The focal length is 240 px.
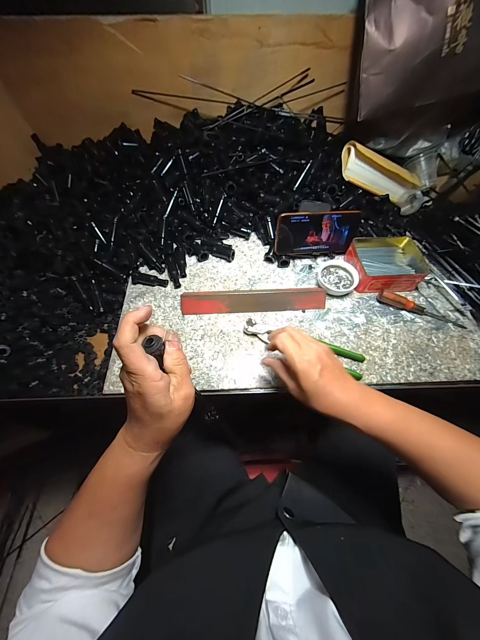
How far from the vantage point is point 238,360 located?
0.402 metres

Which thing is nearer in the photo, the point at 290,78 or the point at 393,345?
the point at 393,345

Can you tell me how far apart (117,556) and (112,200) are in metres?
0.649

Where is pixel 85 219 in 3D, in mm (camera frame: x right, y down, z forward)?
(-317, -205, 500)

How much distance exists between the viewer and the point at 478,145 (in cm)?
53.8

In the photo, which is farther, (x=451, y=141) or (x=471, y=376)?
(x=451, y=141)

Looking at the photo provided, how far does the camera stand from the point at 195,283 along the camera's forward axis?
48.1 cm

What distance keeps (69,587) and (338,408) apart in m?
0.303

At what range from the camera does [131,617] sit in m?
0.187

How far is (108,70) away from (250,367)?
2.195 feet

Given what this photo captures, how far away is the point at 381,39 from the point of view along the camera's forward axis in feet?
1.379

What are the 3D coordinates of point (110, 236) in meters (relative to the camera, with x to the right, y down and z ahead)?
(-0.261, -0.169, 0.491)

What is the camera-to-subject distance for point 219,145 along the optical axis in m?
0.530

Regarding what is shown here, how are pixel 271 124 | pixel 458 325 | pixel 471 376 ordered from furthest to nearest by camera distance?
pixel 271 124, pixel 458 325, pixel 471 376

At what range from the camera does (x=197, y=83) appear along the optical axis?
0.524m

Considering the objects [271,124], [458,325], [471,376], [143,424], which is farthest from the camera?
[271,124]

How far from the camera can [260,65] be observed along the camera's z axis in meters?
0.506

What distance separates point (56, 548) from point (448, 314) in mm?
638

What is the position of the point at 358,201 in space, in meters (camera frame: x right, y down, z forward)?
(0.251, -0.250, 0.517)

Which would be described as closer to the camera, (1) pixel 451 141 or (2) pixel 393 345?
(2) pixel 393 345

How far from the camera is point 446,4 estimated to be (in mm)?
390

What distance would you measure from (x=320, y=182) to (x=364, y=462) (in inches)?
24.19

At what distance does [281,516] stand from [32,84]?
0.900 meters
